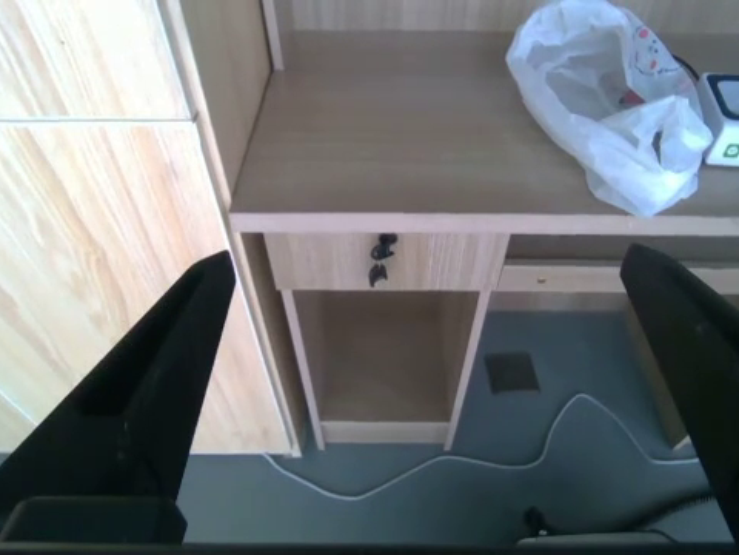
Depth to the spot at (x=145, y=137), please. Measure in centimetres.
48.3
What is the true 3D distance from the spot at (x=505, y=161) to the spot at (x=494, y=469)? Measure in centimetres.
69.0
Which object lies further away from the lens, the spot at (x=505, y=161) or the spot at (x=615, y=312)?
spot at (x=615, y=312)
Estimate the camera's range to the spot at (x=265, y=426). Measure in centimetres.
89.8
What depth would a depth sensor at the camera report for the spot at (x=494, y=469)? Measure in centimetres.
103.5
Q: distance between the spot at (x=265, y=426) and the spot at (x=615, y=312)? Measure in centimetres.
91.2
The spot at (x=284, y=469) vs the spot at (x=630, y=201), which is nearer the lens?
spot at (x=630, y=201)
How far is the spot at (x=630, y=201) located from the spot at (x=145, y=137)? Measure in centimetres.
50.3
